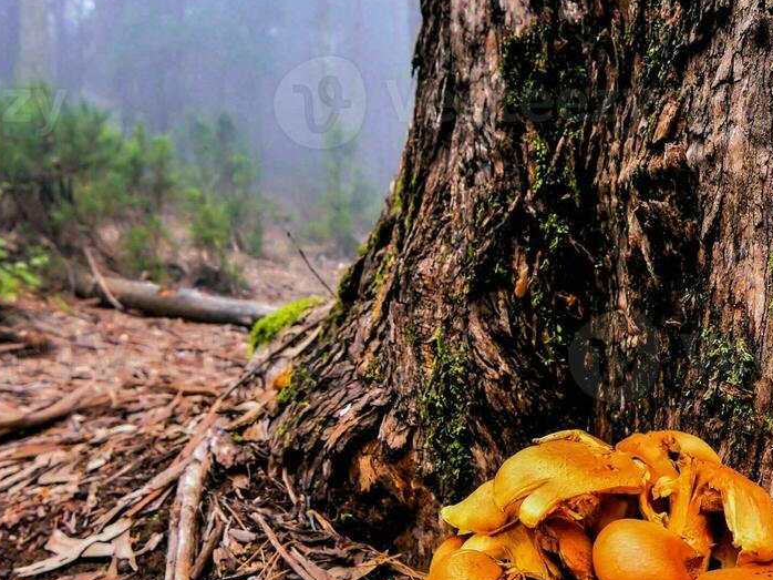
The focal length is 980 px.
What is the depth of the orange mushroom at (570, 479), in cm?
39.1
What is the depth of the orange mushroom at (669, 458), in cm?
40.1
